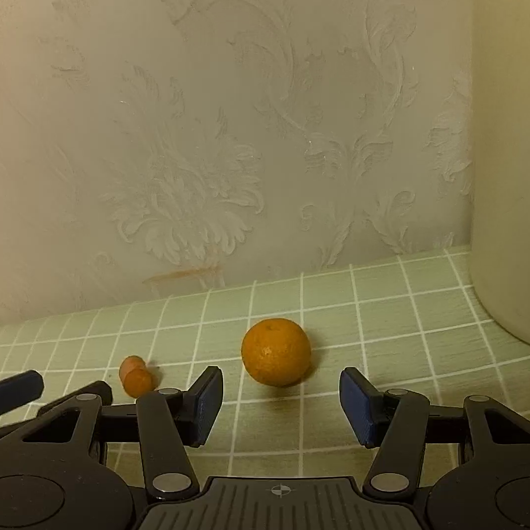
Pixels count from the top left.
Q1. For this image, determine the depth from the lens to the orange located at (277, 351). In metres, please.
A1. The camera is 0.196 m from the orange located at (277, 351).

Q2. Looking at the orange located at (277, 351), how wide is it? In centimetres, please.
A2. It's about 3.9 cm across.

